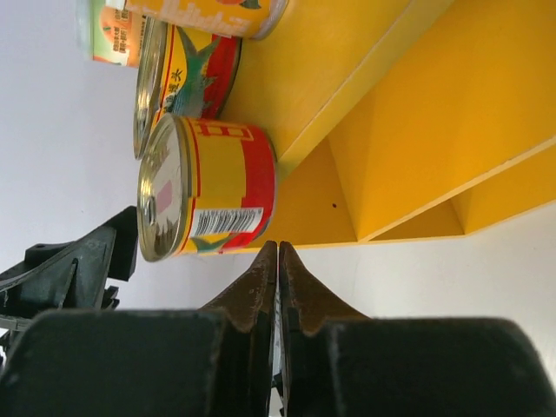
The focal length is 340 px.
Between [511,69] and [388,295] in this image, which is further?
[388,295]

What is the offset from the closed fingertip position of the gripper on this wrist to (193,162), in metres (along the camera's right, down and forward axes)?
(-0.034, -0.036, -0.012)

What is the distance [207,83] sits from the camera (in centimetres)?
20.1

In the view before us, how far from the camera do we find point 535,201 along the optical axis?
360mm

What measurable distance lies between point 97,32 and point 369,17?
21.2cm

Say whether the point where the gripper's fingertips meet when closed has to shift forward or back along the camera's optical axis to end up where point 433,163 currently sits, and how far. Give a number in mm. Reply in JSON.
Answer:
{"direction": "forward", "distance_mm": 115}

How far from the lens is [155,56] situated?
0.197 meters

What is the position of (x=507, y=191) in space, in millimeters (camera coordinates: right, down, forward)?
(259, -19, 384)

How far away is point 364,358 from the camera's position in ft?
0.105

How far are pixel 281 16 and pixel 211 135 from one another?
0.065 metres

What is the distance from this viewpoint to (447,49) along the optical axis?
253 millimetres

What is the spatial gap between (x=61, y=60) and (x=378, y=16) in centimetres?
66.5

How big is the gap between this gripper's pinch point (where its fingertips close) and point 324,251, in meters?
0.574

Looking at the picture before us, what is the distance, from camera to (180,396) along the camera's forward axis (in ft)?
0.098

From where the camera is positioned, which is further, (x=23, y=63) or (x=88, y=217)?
(x=88, y=217)

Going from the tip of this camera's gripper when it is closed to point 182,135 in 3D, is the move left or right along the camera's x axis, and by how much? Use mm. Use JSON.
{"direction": "left", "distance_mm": 39}

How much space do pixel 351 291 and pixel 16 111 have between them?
26.24 inches

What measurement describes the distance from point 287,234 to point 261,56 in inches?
6.68

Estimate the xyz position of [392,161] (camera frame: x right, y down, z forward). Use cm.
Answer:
(9.9, -4.2, 30.1)

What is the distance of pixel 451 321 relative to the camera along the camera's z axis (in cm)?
3.4

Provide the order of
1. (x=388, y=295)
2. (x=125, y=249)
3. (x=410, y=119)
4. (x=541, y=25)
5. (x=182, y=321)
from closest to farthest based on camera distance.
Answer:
1. (x=182, y=321)
2. (x=541, y=25)
3. (x=410, y=119)
4. (x=125, y=249)
5. (x=388, y=295)

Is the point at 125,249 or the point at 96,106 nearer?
the point at 125,249

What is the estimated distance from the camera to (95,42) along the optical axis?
0.787ft

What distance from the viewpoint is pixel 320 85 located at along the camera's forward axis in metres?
0.129

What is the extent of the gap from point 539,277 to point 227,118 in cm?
37.2

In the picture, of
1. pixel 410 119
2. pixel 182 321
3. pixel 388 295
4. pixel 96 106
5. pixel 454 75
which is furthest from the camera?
pixel 96 106

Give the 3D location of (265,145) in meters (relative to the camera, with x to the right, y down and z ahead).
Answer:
(-0.007, -0.029, 0.158)
